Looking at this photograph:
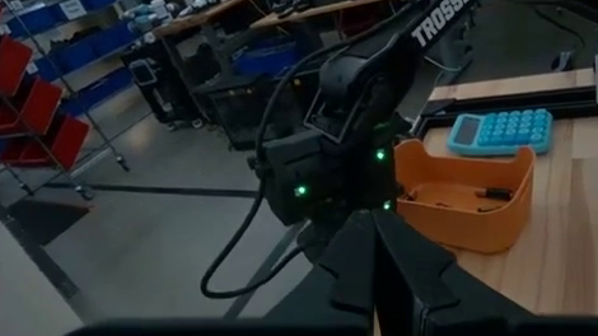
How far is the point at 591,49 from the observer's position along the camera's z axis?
2368mm

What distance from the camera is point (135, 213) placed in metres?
3.04

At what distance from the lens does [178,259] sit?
2332 millimetres

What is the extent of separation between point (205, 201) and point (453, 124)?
7.351 feet

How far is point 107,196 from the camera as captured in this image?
3492 millimetres

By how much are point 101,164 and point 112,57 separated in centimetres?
128.7

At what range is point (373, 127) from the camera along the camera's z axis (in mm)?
363

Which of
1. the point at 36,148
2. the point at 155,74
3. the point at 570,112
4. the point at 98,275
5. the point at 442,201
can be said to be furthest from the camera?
the point at 155,74

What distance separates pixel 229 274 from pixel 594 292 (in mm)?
1800

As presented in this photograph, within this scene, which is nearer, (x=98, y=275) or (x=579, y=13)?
(x=579, y=13)

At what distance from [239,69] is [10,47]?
164.1 centimetres

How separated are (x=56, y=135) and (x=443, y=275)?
3816mm

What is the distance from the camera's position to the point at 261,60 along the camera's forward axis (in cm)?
313.9

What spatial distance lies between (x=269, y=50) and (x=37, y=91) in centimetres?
179.1

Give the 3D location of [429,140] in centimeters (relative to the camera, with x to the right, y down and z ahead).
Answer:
(24.1, -5.0, 74.4)

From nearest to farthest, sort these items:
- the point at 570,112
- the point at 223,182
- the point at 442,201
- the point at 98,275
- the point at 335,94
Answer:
the point at 335,94 → the point at 442,201 → the point at 570,112 → the point at 98,275 → the point at 223,182

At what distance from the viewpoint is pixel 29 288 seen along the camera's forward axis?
0.468ft

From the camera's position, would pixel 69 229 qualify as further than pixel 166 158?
No

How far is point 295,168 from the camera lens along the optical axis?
35.6 cm

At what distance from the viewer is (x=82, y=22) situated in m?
4.62

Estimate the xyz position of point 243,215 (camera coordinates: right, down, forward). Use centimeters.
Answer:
(-31.9, 27.7, 244.1)

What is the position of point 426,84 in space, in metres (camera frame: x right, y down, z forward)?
(0.923, -0.601, 2.899)

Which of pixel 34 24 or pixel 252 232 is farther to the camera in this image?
pixel 34 24
